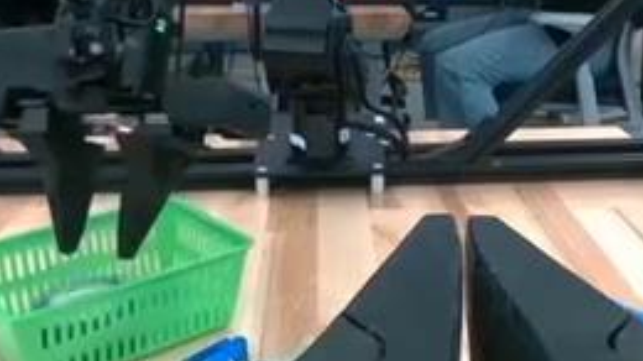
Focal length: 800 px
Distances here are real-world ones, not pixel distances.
distance from the spot at pixel (196, 300) to the spot at pixel (429, 320) is roughly 17.3 inches
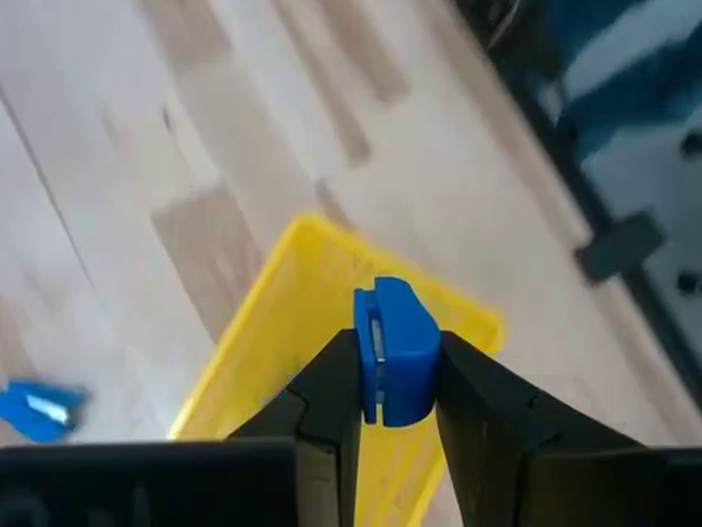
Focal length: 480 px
distance from the spot at pixel (228, 226) to the spot at pixel (151, 264) is roughly 1.9 inches
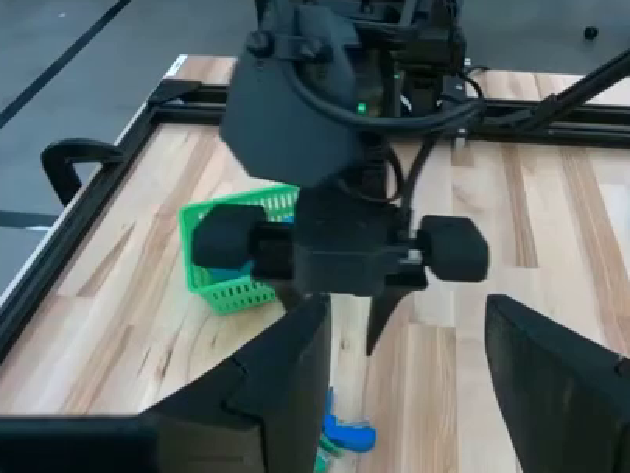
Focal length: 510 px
distance from the spot at pixel (579, 49) to the spot at pixel (161, 52) is roughly 84.6 inches
